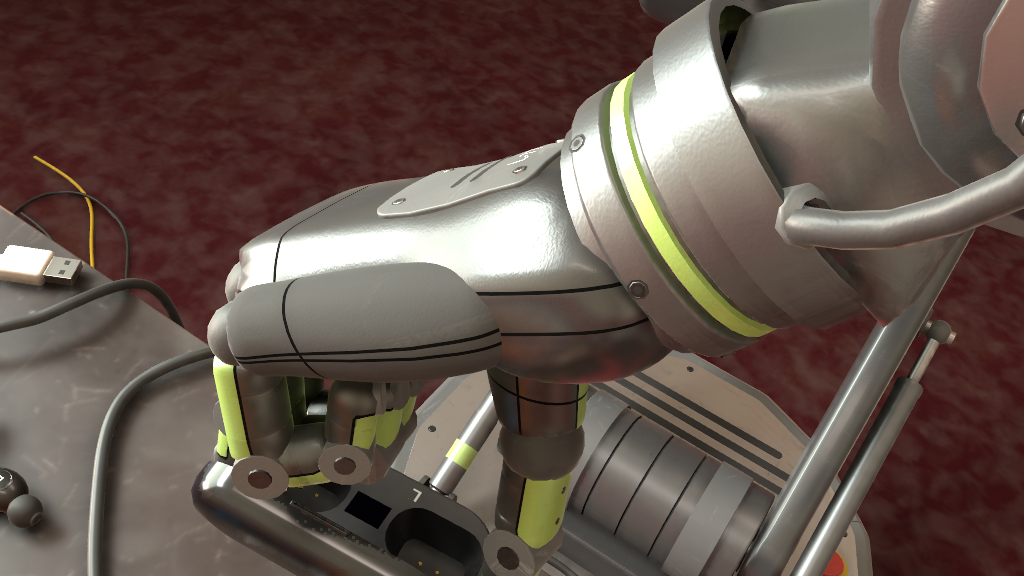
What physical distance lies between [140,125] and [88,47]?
26.9 centimetres

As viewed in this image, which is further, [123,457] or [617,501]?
[617,501]

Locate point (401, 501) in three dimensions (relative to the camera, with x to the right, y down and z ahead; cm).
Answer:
(-3.4, 6.5, 29.2)

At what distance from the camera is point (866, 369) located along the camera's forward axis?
86.4 cm

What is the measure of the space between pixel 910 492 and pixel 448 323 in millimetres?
1345

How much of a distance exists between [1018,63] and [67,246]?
152.2cm

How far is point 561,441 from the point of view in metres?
0.244

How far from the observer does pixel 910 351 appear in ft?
5.142

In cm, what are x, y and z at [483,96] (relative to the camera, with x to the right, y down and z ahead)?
(-5.7, -38.1, 190.0)

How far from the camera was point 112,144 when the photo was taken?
5.363 ft

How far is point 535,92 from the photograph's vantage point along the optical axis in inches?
76.25

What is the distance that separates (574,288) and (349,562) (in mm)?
111

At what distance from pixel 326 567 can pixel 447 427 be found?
0.778 meters

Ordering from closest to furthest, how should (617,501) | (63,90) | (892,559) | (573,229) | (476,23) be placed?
(573,229)
(617,501)
(892,559)
(63,90)
(476,23)

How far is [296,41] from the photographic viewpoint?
1.938 m

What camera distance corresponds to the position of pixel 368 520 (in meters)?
0.286

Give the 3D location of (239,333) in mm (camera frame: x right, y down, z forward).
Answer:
(-57, 10, 200)

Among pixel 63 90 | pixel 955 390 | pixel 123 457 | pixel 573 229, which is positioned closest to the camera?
pixel 573 229

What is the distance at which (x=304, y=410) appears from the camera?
244mm

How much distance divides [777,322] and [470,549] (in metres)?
0.150

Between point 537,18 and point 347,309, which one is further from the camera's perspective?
point 537,18

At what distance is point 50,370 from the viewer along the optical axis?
382 millimetres

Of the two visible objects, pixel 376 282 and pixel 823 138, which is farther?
pixel 376 282
